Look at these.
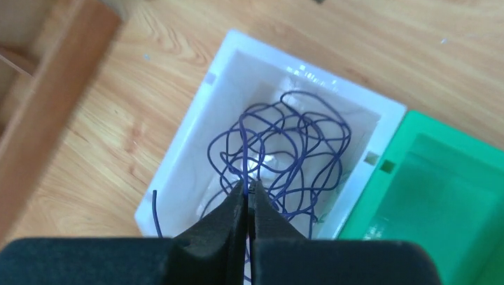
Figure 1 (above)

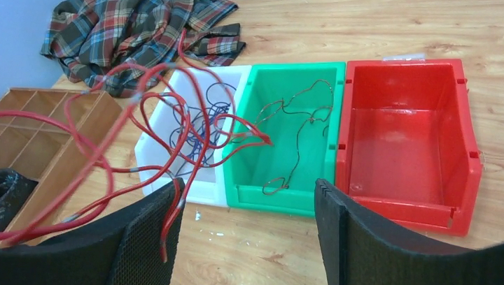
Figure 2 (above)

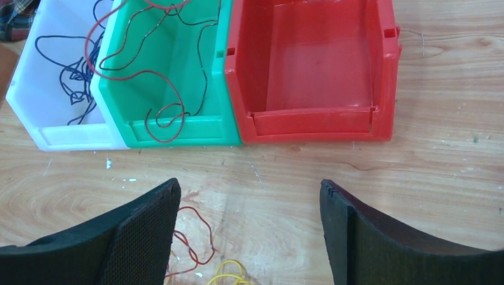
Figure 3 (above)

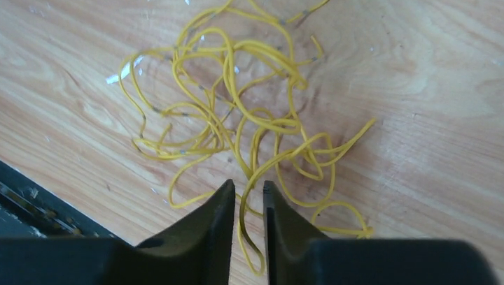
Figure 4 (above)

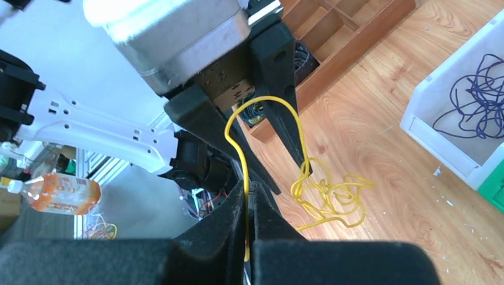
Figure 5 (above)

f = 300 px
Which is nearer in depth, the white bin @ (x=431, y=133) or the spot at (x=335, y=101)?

white bin @ (x=431, y=133)

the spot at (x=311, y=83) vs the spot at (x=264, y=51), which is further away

spot at (x=311, y=83)

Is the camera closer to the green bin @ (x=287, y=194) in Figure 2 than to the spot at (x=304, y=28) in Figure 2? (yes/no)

yes

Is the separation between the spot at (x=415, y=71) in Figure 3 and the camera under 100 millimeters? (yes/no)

no

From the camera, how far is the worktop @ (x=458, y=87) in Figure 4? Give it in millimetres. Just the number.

131

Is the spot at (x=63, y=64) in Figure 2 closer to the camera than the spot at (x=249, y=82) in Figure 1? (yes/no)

no

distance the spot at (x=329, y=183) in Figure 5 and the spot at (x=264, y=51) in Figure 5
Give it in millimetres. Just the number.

346

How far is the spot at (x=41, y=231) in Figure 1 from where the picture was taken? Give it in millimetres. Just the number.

318

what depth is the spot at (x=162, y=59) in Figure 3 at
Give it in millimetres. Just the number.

341

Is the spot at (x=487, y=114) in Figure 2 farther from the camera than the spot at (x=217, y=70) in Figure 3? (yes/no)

yes

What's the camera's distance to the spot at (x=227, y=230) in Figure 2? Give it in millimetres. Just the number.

364

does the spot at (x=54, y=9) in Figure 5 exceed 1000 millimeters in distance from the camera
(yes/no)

no

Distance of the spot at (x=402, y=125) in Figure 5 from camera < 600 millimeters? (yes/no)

yes

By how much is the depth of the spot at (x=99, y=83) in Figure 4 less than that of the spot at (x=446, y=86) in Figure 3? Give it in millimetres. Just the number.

51

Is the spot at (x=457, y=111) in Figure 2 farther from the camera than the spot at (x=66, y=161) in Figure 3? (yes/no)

no

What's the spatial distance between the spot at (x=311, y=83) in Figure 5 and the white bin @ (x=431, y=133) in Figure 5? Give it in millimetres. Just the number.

213

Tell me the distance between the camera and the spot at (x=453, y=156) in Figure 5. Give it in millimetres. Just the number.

338

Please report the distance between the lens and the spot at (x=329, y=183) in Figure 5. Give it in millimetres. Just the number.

465

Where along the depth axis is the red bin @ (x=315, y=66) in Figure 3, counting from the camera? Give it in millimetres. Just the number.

292

